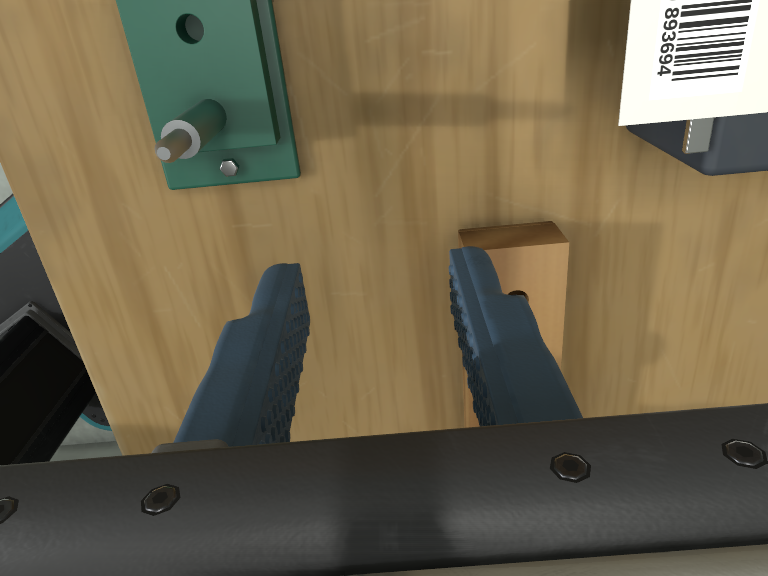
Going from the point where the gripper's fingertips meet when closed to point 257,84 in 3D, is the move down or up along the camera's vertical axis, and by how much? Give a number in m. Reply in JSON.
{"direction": "up", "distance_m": 0.084}

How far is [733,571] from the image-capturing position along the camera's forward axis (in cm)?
5.5

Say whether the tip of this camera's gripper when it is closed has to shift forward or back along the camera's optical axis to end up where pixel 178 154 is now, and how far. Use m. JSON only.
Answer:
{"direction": "forward", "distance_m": 0.029}

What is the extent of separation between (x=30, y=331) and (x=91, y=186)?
0.74 meters

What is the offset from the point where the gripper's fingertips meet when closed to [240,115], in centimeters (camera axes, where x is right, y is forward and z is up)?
(-6.0, 7.9, 7.3)

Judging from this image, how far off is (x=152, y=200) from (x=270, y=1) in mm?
110

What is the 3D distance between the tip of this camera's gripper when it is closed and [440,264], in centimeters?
13.9

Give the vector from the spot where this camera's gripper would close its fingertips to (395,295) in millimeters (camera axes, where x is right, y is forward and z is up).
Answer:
(8, 143, -5)

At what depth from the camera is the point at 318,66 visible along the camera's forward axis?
0.25 meters

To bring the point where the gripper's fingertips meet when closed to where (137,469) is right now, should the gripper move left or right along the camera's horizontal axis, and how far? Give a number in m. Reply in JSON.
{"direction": "left", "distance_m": 0.031}

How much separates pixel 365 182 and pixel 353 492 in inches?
8.72

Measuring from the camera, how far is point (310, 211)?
283mm

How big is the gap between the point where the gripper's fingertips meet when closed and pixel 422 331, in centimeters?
15.8

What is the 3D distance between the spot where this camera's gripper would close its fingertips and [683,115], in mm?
119

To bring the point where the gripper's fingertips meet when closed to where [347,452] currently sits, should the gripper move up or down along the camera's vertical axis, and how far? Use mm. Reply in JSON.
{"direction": "down", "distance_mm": 22}

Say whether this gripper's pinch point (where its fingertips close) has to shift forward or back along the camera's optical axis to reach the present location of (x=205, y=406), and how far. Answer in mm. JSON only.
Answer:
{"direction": "back", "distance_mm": 58}

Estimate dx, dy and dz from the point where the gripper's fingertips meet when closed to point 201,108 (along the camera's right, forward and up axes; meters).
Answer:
(-0.070, 0.060, 0.070)

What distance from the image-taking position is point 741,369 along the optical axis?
0.33 meters

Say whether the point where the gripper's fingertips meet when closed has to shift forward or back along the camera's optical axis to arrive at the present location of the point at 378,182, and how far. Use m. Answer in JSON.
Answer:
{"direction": "forward", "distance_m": 0.113}

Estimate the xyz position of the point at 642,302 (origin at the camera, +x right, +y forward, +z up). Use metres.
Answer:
(0.141, 0.311, -0.008)
